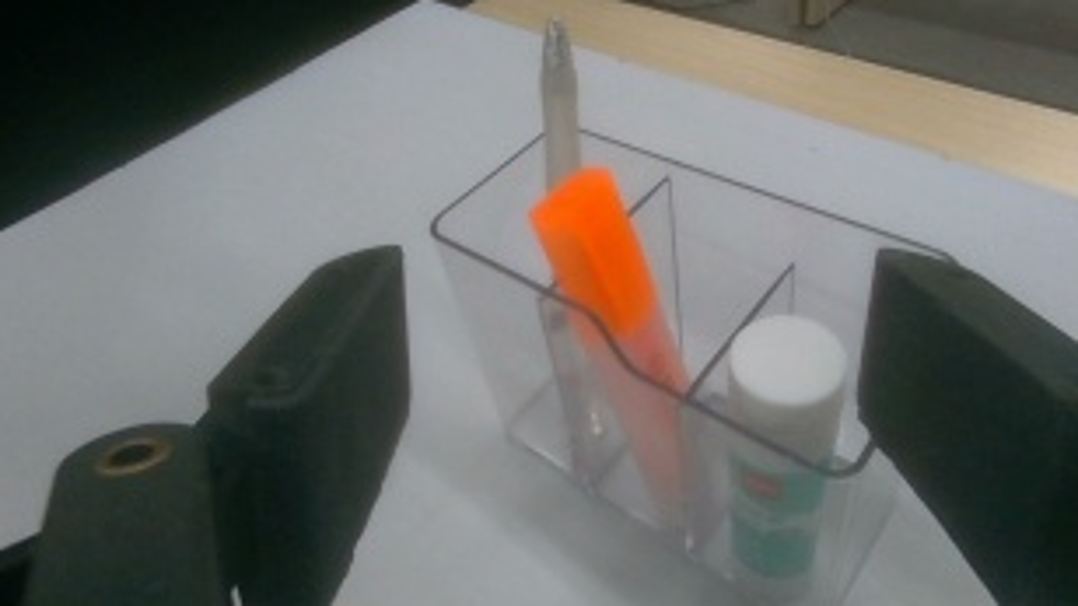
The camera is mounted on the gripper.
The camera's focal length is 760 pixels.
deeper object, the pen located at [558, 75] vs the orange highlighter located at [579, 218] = the pen
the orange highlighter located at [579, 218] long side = 0.08 m
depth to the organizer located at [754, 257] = 0.22 m
